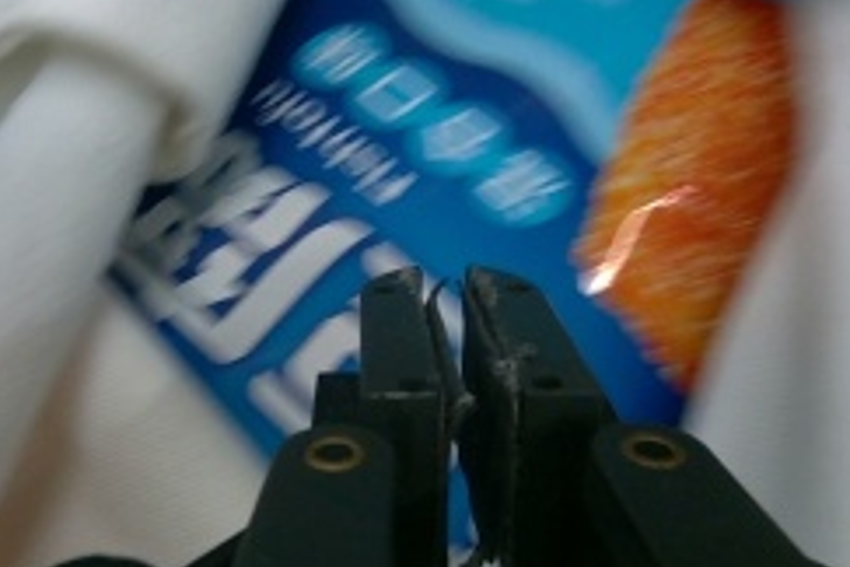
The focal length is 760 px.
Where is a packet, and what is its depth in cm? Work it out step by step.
Location: (515, 106)
Edge pixels: (207, 162), (793, 121)
Apparent size = sqrt((793 - 207)^2 + (162 - 121)^2) = 587 px
Real size: about 11.9 cm
Depth = focal length * real size / apparent size = 760 * 11.9 / 587 = 15.4 cm
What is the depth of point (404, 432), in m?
0.08
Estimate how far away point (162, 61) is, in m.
0.14
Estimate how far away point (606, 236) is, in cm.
14.5
